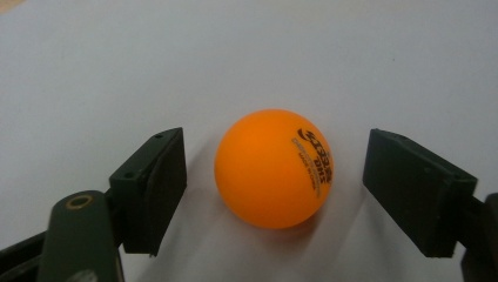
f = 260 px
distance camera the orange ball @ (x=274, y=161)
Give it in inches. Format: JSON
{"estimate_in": 3.0}
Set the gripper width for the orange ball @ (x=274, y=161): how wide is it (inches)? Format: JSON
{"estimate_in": 1.5}
